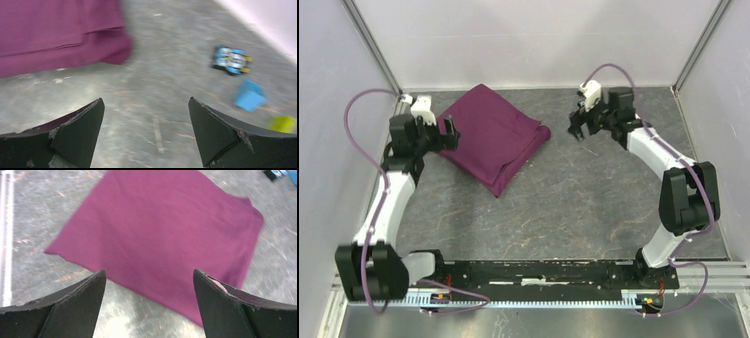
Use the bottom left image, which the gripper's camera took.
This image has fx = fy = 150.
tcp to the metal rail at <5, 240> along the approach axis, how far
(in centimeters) 15.5 centimeters
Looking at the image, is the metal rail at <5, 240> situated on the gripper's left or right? left
